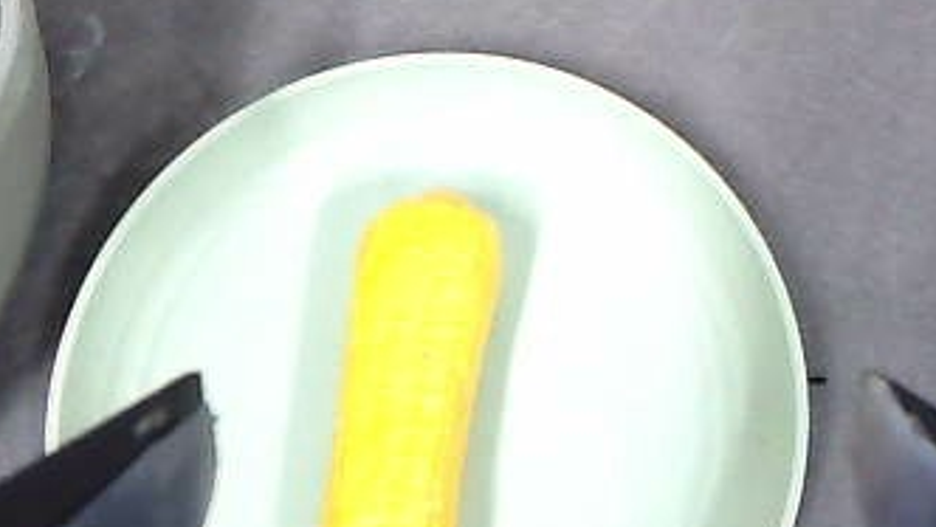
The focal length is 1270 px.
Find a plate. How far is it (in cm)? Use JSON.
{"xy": [658, 336], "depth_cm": 36.3}
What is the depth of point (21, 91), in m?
0.28
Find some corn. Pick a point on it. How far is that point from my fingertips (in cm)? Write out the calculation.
Where the fingertips would meet: pixel (534, 404), depth ≈ 13.4 cm
Corn: pixel (398, 449), depth ≈ 31.8 cm
Ahead = object depth - fingertip depth = 31.8 - 13.4 = 18.4 cm
Right of the fingertips ≈ -3.4 cm
Down from the fingertips ≈ 4.7 cm
Total distance = √(ahead² + right² + down²) = √(18.4² + (-3.4)² + 4.7²) = 19.3 cm
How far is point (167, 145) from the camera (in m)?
0.40
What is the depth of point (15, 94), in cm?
27.3
